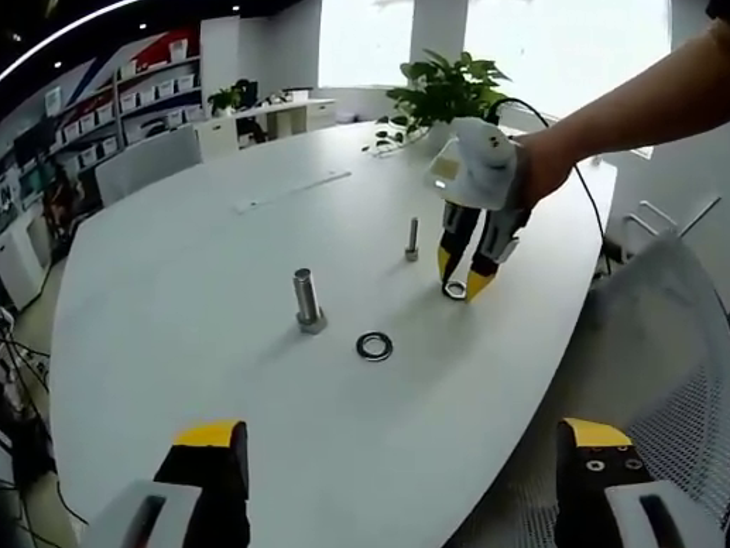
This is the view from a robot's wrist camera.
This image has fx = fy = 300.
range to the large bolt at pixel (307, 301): 277 mm
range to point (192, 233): 485 mm
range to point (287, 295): 343 mm
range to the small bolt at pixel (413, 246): 387 mm
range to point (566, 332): 285 mm
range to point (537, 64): 1688 mm
